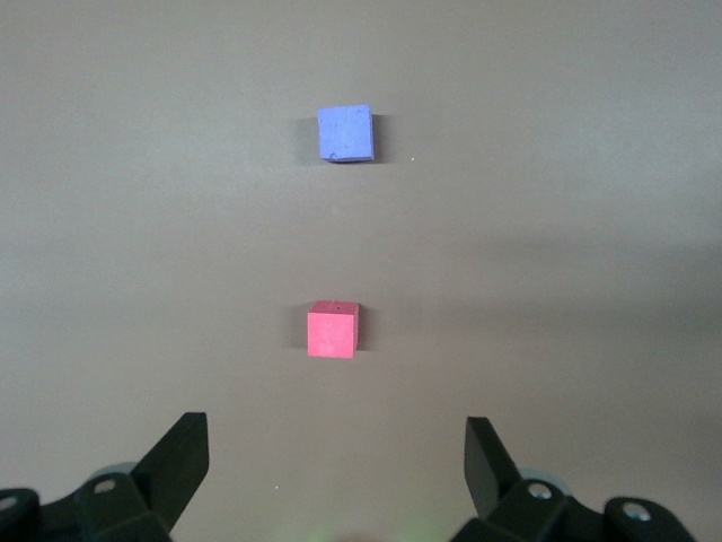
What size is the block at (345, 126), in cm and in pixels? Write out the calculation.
Real size ≈ 6.3 cm
Edge pixels: (344, 106), (347, 161)
Apparent size = √((347 − 344)² + (161 − 106)²) = 55 px
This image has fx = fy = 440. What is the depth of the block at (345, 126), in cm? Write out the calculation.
Depth = focal length × real size / apparent size = 440 × 6.3 / 55 = 50.4 cm
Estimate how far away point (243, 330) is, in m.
0.632
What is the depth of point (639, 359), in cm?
59.6
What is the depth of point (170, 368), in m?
0.654
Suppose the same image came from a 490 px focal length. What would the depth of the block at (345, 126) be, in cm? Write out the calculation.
Depth = focal length × real size / apparent size = 490 × 6.3 / 55 = 56.1 cm
